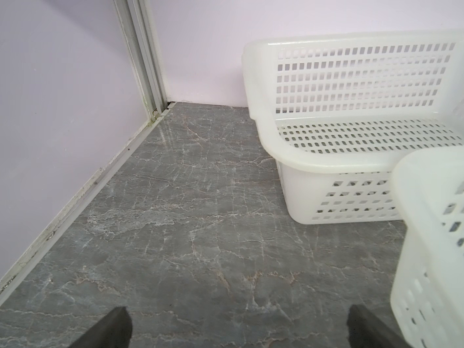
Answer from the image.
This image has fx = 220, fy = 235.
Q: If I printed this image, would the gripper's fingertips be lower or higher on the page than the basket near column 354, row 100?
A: lower
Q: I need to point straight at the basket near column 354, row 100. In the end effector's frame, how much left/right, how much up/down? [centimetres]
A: 18.9 centimetres right, then 5.4 centimetres up
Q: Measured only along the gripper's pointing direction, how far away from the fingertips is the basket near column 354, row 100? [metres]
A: 0.303 metres
